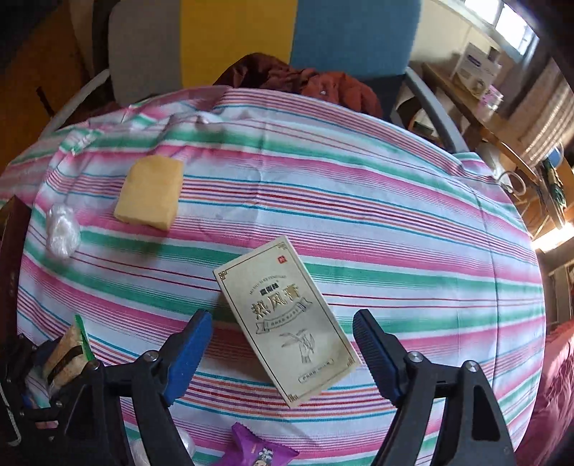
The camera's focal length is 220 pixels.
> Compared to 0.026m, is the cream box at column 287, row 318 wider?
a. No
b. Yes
b. Yes
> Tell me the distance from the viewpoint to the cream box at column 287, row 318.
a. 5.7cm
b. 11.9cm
b. 11.9cm
